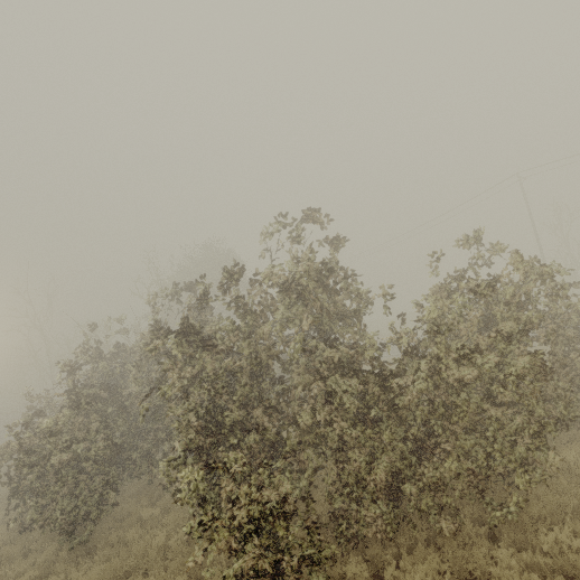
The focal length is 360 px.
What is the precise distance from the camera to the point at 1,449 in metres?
13.4

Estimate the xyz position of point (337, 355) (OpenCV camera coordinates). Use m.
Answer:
(1.04, 1.41, 7.57)

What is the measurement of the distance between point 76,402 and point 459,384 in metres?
12.3

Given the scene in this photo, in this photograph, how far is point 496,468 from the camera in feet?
23.2

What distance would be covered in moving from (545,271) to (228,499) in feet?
26.5

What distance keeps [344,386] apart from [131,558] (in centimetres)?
708

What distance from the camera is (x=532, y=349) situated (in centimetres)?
1671

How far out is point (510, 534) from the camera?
617 centimetres

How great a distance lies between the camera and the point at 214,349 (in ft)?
27.1

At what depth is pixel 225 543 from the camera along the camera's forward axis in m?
4.56

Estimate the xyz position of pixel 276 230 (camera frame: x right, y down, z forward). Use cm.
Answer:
(-34, -159, 973)

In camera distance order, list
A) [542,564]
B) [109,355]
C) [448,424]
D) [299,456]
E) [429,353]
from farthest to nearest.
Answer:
[109,355] → [299,456] → [429,353] → [448,424] → [542,564]

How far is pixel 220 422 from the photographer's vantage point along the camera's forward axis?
317 inches

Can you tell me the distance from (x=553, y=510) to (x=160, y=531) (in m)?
9.76

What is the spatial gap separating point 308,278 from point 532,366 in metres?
4.87

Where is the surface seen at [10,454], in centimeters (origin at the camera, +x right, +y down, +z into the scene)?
(-987, 586, 1322)

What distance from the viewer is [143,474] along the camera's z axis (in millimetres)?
13567

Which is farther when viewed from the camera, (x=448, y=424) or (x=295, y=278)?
(x=295, y=278)

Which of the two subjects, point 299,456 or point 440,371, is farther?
point 299,456

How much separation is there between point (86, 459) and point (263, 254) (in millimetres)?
8769

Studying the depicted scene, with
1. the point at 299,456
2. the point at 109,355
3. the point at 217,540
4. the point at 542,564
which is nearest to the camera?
the point at 217,540

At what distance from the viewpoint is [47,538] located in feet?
38.4

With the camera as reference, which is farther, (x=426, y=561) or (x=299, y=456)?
(x=299, y=456)
